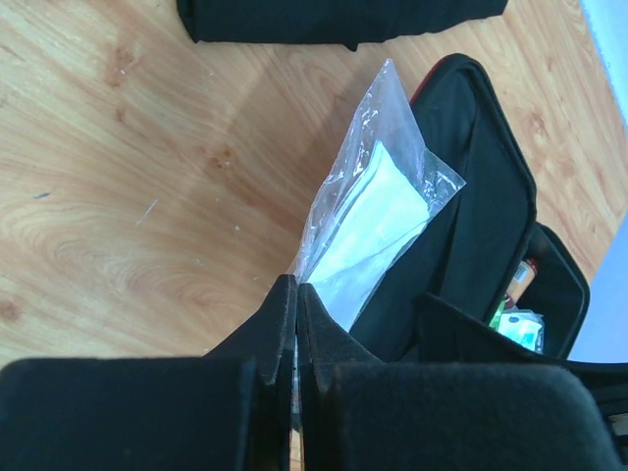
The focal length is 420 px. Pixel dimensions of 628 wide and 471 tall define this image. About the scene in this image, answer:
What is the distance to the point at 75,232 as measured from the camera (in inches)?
10.46

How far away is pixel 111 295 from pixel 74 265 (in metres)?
0.03

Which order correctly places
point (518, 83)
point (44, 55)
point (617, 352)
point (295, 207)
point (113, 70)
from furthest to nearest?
point (617, 352), point (518, 83), point (295, 207), point (113, 70), point (44, 55)

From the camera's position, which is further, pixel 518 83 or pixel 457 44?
pixel 518 83

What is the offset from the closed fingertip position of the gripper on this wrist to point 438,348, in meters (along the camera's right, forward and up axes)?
(0.078, 0.096, -0.045)

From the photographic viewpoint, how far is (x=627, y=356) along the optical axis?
0.72m

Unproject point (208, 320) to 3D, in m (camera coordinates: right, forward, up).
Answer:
(-0.085, 0.336, -0.068)

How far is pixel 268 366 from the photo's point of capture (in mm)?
76

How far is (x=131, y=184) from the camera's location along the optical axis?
0.28 m

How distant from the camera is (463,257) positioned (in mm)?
356

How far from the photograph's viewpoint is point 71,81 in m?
0.25

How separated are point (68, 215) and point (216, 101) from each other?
12.6cm

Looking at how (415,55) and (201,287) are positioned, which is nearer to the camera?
(201,287)

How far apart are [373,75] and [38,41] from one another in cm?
25.7

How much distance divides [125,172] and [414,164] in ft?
0.64

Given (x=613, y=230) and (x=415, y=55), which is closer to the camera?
(x=415, y=55)

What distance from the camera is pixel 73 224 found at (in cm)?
26.4

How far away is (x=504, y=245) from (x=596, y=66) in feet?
1.32

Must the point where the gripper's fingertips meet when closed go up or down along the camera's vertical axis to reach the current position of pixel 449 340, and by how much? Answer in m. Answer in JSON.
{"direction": "down", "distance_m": 0.039}

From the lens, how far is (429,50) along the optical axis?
41.1 centimetres

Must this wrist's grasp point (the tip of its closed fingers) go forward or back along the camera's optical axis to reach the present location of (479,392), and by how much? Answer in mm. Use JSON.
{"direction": "back", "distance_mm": 116}

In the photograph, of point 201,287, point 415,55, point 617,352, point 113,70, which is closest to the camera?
point 113,70

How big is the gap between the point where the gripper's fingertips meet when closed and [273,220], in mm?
206

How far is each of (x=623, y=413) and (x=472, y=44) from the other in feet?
1.28

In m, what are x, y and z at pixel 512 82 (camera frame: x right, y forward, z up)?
(0.230, 0.498, 0.177)

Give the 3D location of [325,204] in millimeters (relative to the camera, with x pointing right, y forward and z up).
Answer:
(4, 156, 11)

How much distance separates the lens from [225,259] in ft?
1.09
